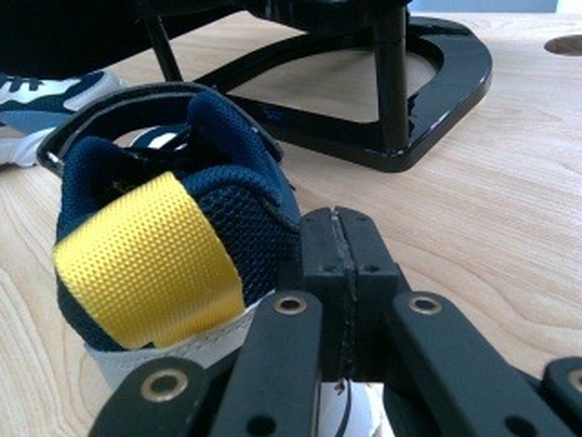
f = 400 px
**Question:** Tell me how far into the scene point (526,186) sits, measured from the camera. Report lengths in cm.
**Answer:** 21

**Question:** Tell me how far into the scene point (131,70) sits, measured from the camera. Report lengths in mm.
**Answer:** 539

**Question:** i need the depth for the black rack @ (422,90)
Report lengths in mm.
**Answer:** 293

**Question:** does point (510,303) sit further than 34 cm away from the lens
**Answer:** nope

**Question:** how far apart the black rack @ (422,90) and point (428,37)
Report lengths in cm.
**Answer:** 12

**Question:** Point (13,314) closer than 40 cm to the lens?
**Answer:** yep

